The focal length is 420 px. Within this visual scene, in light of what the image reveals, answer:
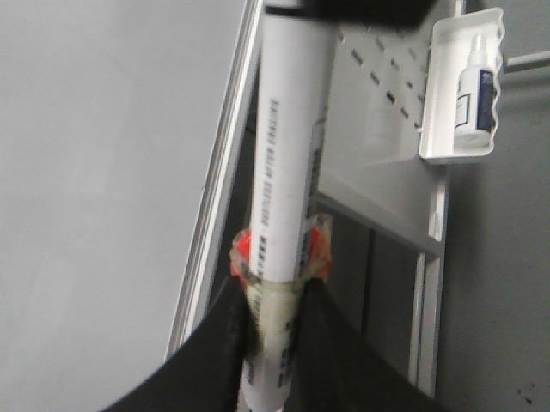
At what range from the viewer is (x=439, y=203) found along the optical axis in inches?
23.39

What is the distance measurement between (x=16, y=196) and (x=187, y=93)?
103 millimetres

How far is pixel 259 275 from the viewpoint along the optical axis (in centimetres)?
9.8

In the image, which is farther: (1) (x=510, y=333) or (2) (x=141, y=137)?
(1) (x=510, y=333)

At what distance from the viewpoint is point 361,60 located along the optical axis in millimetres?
423

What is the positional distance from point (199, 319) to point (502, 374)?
0.825 meters

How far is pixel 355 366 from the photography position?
7.4 centimetres

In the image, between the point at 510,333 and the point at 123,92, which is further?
the point at 510,333

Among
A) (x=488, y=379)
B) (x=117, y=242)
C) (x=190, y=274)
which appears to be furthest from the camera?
(x=488, y=379)

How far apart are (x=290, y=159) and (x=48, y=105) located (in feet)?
0.463

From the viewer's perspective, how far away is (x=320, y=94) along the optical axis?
0.261 feet

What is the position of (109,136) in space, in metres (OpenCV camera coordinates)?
(-0.078, -0.025, 0.200)

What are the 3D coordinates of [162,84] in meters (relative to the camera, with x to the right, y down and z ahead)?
(-0.059, -0.055, 0.224)

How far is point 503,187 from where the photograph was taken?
3.119ft

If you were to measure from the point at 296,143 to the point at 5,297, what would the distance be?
146 mm

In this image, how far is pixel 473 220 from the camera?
96.6cm

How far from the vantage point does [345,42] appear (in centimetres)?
39.9

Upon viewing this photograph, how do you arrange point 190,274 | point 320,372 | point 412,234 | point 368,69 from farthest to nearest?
point 412,234 → point 368,69 → point 190,274 → point 320,372

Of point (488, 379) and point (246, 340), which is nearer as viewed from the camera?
point (246, 340)

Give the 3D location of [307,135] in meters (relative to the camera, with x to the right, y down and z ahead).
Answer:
(0.006, -0.010, 0.082)

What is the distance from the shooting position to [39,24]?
0.177 meters

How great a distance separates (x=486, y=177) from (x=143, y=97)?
3.085ft

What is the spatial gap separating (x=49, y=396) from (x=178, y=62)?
0.170 meters
